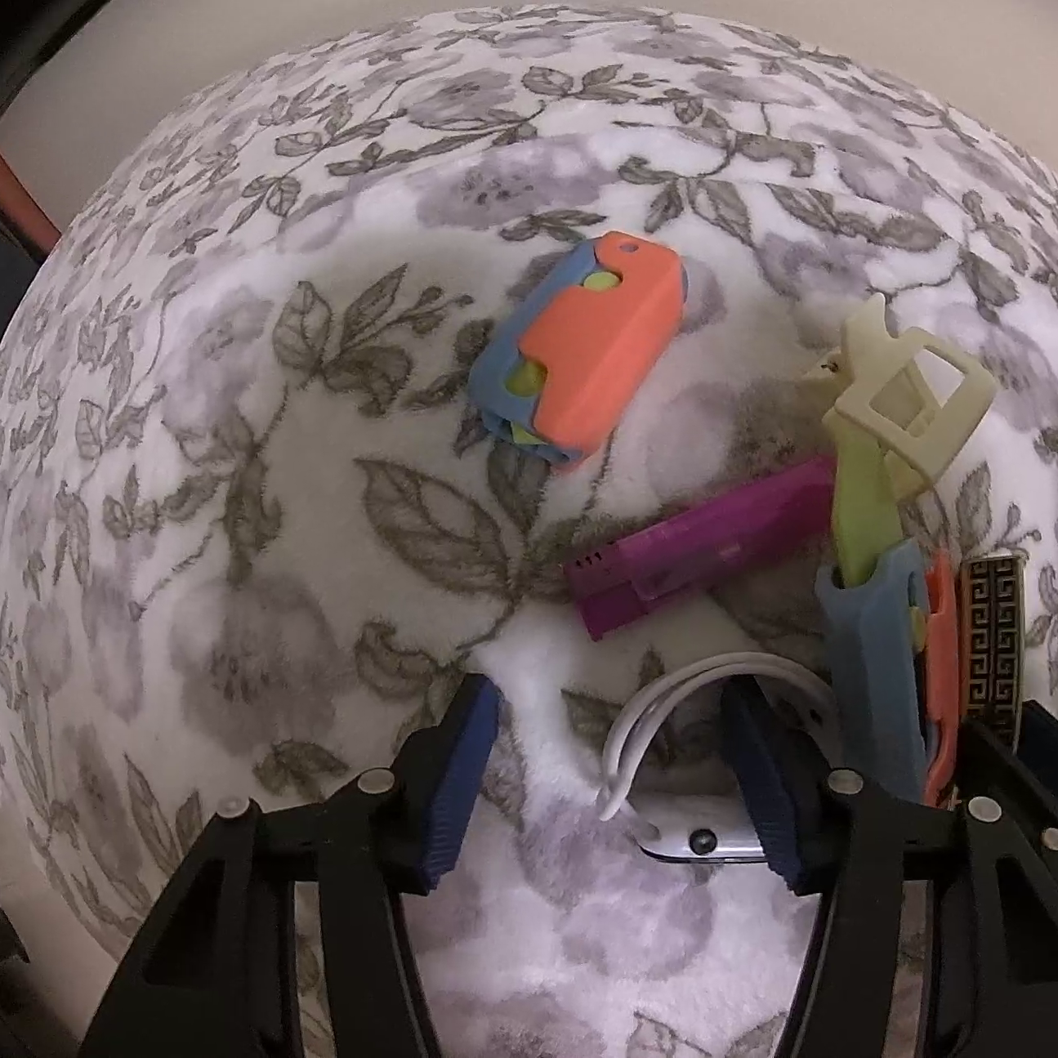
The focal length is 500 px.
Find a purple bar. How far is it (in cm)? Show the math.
Location: (754, 524)
Endpoints: (694, 508), (725, 579)
Span in the image = sqrt((725 - 694)^2 + (579 - 508)^2) = 77 px
True span ≈ 1.9 cm
Distance = focal length * true span / span in the image = 500 * 1.9 / 77 = 12.3 cm
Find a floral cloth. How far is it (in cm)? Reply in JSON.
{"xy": [246, 532], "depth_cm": 13.0}
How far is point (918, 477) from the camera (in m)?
0.108
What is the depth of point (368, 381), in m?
0.139
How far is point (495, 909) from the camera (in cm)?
11.2
